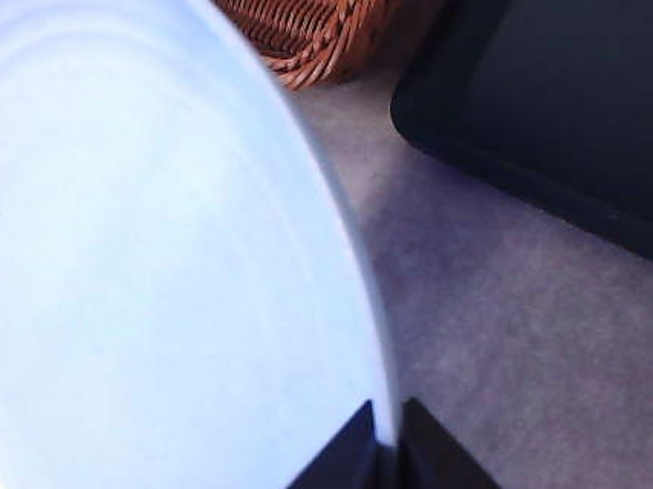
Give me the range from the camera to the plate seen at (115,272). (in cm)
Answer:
Approx. 16.6cm.
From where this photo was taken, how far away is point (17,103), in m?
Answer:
Approx. 0.171m.
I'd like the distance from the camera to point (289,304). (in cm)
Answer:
Approx. 13.3cm.
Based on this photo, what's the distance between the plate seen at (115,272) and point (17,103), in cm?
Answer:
Approx. 4.6cm.
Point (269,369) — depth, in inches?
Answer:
Approx. 5.5in.
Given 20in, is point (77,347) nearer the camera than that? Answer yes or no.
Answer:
Yes.
